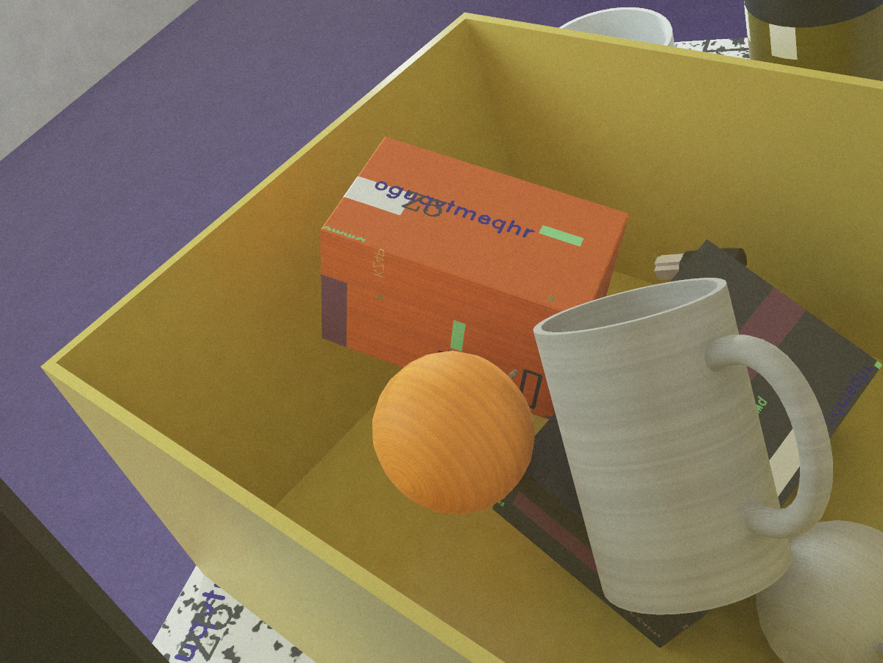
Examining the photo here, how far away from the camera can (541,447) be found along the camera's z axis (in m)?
0.450

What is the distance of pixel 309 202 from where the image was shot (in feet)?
1.813

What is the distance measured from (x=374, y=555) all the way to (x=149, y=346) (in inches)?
6.32

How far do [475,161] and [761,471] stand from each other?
1.041ft

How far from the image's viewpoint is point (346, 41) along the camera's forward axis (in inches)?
111.18

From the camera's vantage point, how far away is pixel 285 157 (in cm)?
249.4

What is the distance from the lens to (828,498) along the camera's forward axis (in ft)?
1.115

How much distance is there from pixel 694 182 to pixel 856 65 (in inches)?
3.85

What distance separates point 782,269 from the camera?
56.0cm

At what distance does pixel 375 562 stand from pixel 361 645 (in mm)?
144

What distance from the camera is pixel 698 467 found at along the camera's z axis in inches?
14.14

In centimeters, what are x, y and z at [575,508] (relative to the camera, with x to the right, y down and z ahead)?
(5.5, 7.3, 43.9)

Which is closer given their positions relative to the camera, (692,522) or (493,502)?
(692,522)

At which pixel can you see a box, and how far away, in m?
(459, 262), 0.456 m

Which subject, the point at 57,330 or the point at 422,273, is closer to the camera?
the point at 422,273

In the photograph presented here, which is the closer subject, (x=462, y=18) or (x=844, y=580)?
(x=844, y=580)

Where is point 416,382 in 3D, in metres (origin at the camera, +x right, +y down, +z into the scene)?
(-0.009, 0.020, 0.409)

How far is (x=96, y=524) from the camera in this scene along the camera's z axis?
181.6cm
